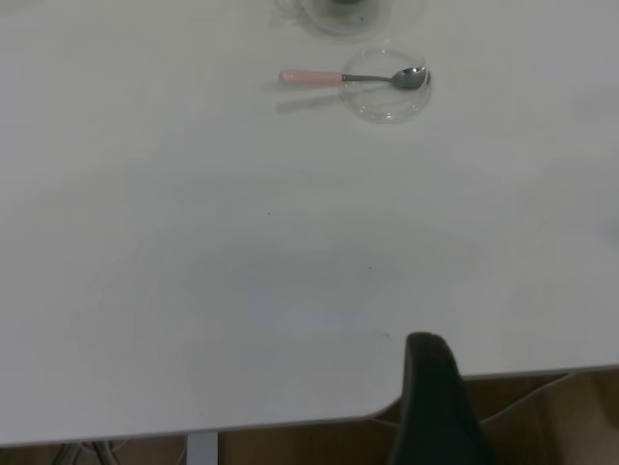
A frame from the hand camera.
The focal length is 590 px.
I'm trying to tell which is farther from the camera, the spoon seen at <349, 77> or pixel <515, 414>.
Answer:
pixel <515, 414>
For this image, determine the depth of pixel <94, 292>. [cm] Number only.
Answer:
49.2
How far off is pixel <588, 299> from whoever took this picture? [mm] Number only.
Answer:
480
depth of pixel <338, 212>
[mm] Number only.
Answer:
517
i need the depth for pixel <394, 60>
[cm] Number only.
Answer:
58.2
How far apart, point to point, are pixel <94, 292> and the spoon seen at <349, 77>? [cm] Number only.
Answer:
30.4
